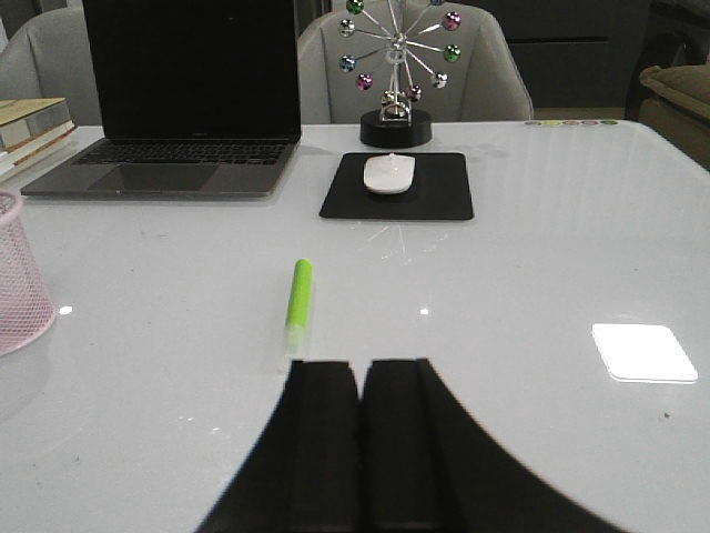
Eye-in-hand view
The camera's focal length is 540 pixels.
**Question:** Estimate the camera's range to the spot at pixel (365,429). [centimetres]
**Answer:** The camera is 9.6 cm from the spot at pixel (365,429).

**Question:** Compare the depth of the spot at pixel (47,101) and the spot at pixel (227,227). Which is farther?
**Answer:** The spot at pixel (47,101) is further.

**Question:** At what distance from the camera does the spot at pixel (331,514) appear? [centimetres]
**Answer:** That's 7.4 cm.

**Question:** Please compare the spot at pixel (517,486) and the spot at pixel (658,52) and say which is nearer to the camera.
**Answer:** The spot at pixel (517,486), by the look of it.

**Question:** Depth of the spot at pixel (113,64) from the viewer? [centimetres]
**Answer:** Around 79.6 cm.

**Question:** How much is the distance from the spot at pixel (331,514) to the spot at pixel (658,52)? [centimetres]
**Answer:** I get 223.3 cm.

